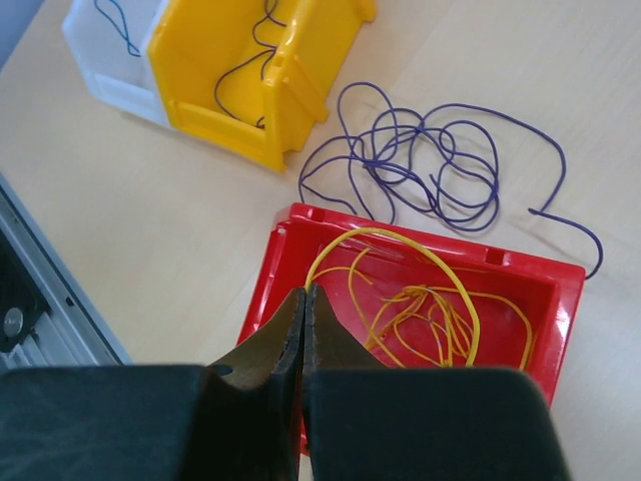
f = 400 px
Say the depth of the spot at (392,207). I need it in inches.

10.9in

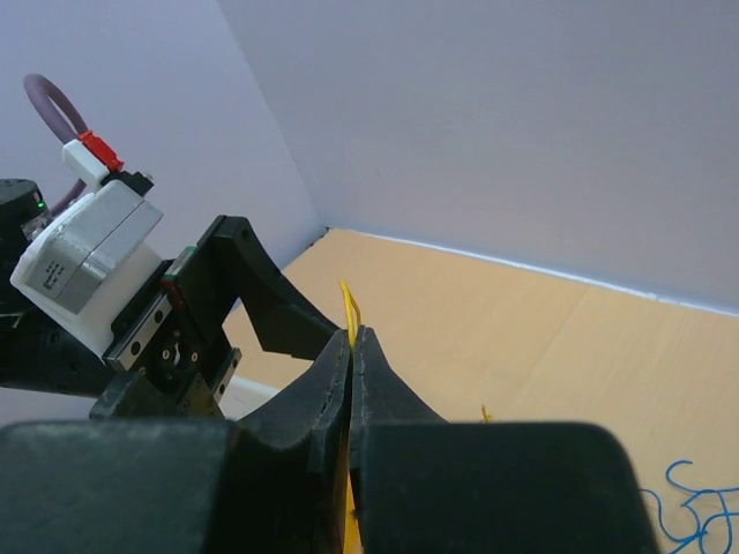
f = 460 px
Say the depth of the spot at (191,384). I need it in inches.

9.3in

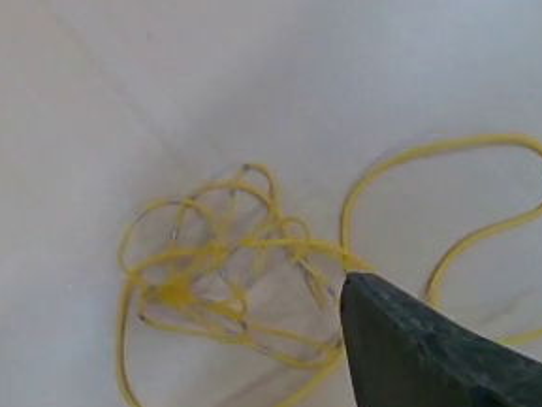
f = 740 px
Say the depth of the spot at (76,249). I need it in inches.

9.4in

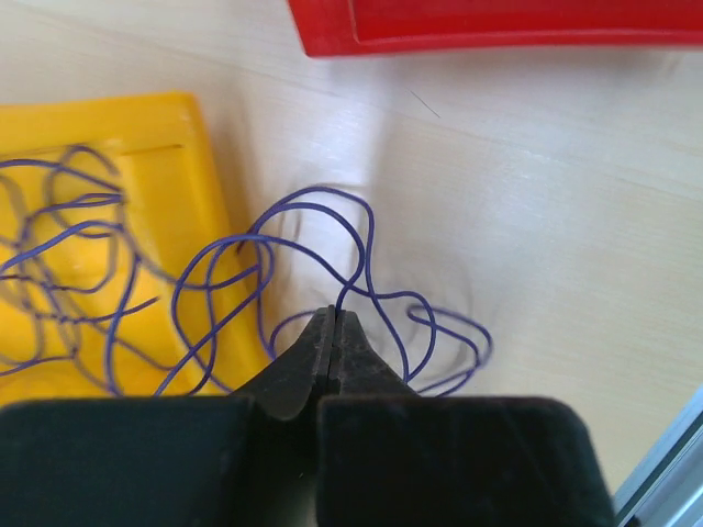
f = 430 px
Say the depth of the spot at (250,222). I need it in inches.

6.8in

